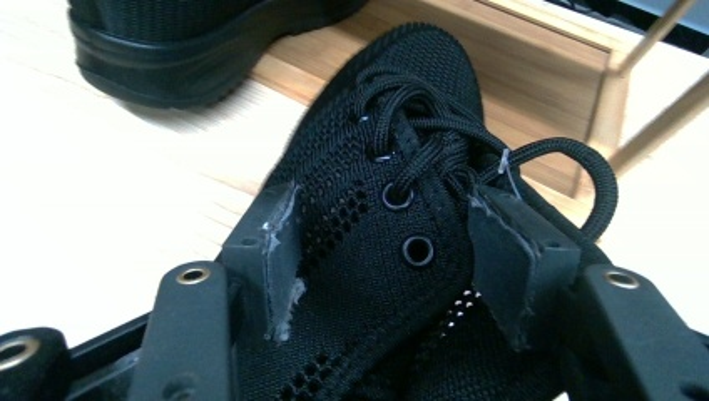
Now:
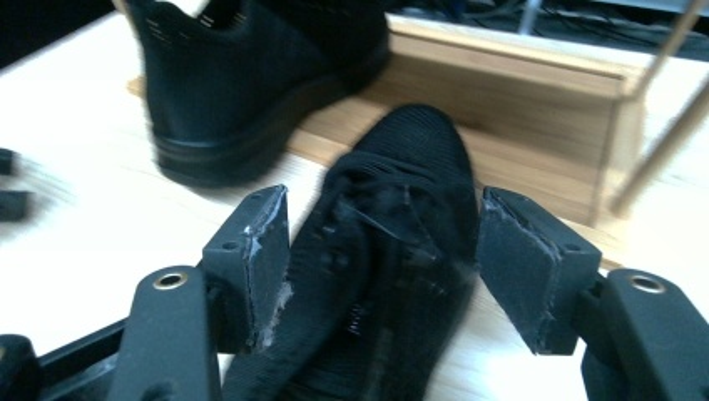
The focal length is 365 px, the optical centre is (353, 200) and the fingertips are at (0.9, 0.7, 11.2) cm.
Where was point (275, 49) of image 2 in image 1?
out of view
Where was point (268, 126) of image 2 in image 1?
[232, 38]
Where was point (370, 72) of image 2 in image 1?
[352, 0]
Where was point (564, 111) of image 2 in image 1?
[553, 76]
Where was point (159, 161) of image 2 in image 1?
[78, 60]
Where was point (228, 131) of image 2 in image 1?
[181, 33]
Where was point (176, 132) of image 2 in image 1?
[109, 25]
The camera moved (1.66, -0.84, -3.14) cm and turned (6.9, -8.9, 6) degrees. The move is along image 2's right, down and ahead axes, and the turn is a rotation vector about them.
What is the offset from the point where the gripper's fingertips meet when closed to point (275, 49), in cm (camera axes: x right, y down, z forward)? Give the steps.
Match in image 1: out of view, so can't triangulate
Depth by eye ≈ 25.7 cm
Right of the camera = (x - centre x) · depth / focal length = (275 - 353) · 25.7 / 365 = -5.5 cm
Down from the camera = (y - centre y) · depth / focal length = (49 - 200) · 25.7 / 365 = -10.6 cm
From the fingertips = (right, down, depth) - fingertips = (-5.5, -10.6, 25.7) - (0.9, 0.7, 11.2) = (-6.4, -11.3, 14.5) cm
Between the fingers? no
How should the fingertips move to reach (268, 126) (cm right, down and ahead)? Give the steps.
Match in image 1: (232, 38)
Lens distortion: small
Without the rotation = (232, 38) rotated by (-6.9, 8.9, -6) degrees = (283, 103)
Parallax in y = 103 - 126 = -23 px
Pixels from centre = 103 - 200 = -97 px
Depth = (focal length · move down - pixels from centre · move ahead) / parallax = (365 · (-0.84) - (-97) · (-3.14)) / (-23) = (-306.6 - 304.58) / (-23) = -611.18 / (-23) = 26.6 cm
Right of the camera = (x - centre x) · depth / focal length = (268 - 353) · 26.6 / 365 = -6.2 cm
Down from the camera = (y - centre y) · depth / focal length = (126 - 200) · 26.6 / 365 = -5.4 cm
From the fingertips = (right, down, depth) - fingertips = (-6.2, -5.4, 26.6) - (0.9, 0.7, 11.2) = (-7.1, -6.1, 15.4) cm
Between the fingers? no
